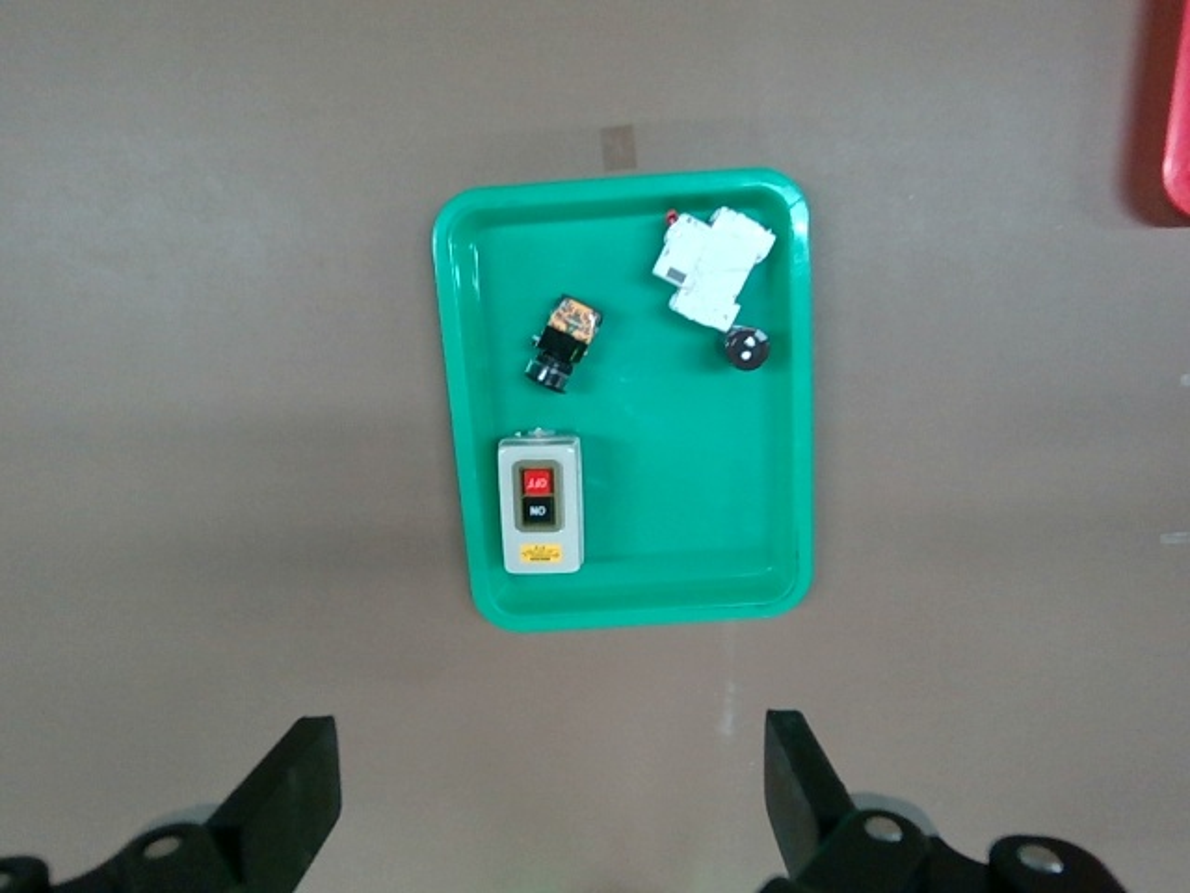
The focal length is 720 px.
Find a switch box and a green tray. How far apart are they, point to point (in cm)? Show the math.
Switch box: pixel (540, 464), depth ≈ 50.7 cm
Green tray: pixel (696, 445), depth ≈ 55.7 cm
Offset in the image plane ≈ 11.7 cm
Depth offset = 55.7 − 50.7 = 5.0 cm
Distance = √(offset in the image plane² + depth offset²) = √(11.7² + 5.0²) = 12.7 cm
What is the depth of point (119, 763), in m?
0.627
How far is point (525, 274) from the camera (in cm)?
52.9
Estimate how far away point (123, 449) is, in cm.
56.4
